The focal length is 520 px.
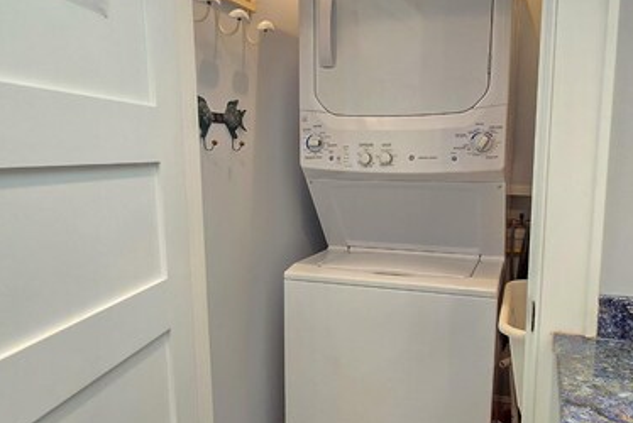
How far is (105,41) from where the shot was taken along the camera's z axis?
3.07ft

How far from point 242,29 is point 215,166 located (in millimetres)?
482

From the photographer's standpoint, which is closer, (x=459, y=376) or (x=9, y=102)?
(x=9, y=102)

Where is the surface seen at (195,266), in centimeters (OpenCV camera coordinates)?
(-30, 14, 129)

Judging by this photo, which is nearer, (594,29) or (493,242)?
(594,29)

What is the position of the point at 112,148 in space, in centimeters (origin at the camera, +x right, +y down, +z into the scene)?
(-36, -11, 95)

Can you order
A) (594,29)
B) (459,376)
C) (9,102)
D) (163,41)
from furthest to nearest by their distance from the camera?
(459,376), (163,41), (594,29), (9,102)

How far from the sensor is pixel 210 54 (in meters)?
1.60

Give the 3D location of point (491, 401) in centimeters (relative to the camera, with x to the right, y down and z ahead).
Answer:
(55, 60, 159)

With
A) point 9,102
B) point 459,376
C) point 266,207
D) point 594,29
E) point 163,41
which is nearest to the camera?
point 9,102

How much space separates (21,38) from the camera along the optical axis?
76 centimetres

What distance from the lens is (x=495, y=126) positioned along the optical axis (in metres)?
1.63

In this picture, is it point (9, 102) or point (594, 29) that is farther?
point (594, 29)

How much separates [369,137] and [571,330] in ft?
3.17

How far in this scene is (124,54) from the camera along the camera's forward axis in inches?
39.0

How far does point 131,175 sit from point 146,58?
237 millimetres

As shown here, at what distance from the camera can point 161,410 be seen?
1.13m

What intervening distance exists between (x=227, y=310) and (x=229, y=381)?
9.8 inches

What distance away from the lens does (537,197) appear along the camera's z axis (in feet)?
3.38

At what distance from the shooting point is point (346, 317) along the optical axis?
174 centimetres

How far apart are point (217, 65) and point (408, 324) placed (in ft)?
3.32

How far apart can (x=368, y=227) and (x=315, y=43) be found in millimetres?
708

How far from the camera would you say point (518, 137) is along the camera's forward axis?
219 centimetres
